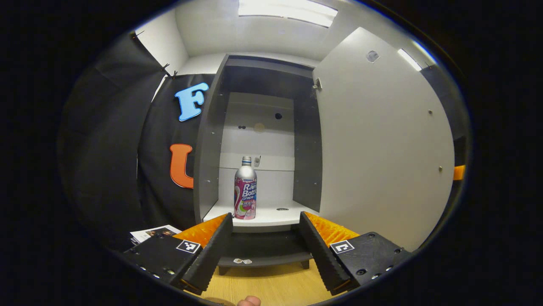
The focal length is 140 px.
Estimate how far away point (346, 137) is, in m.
0.284
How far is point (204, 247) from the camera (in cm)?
6.9
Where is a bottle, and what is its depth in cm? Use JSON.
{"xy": [246, 174], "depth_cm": 34.2}
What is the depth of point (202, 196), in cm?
29.5
